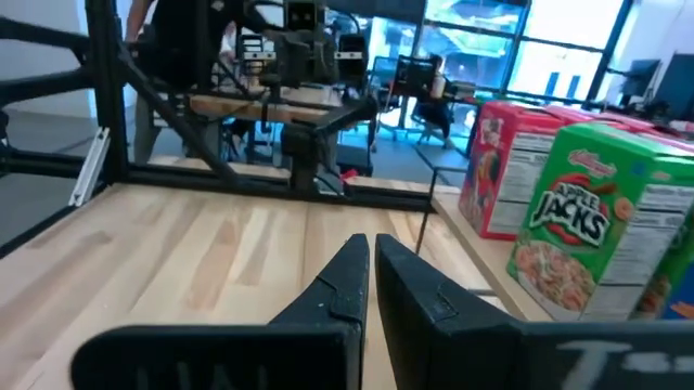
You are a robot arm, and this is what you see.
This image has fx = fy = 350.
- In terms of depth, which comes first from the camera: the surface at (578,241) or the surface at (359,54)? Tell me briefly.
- Should be the surface at (578,241).
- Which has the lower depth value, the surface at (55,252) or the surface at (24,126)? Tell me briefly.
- Should be the surface at (55,252).
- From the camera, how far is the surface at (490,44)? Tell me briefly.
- 155.8 in from the camera.
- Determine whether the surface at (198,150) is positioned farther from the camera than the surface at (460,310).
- yes
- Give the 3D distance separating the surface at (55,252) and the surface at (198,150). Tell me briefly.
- I get 11.2 in.
